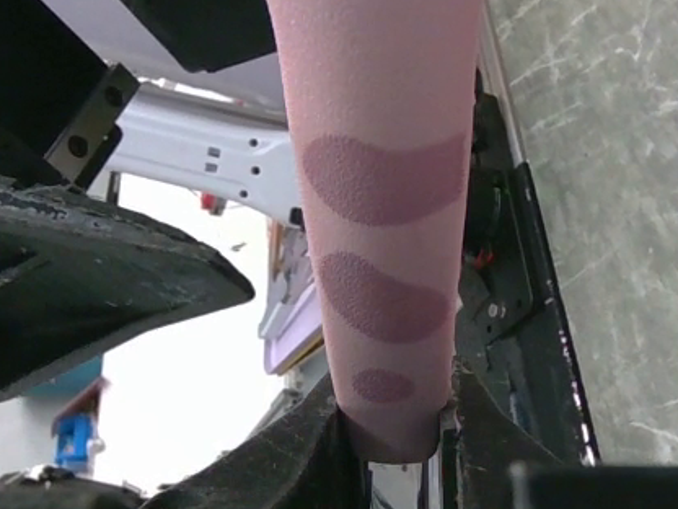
- distance camera pixel x=108, y=222
Tell me briefly.
- Close to 4.9 inches.
- Given pixel x=383, y=359 and pixel x=209, y=402, return the one farther from the camera. Tell me briefly.
- Pixel x=209, y=402 is the farther one.
- Check if pixel x=313, y=64 is closer to camera than pixel x=121, y=376. (Y/N)
- Y
- Report the depth value at pixel x=282, y=5. Tell me briefly.
- Roughly 2.7 inches.
- Pixel x=364, y=69 — depth? Tell me briefly.
- The camera is 2.7 inches from pixel x=364, y=69.
- how far apart pixel x=364, y=69 and pixel x=313, y=64
Tell me briefly.
- The distance is about 0.2 inches.
- What's the length of the vector from pixel x=282, y=5 to pixel x=108, y=222? Tell me briefly.
- Best guess: 2.7 inches.
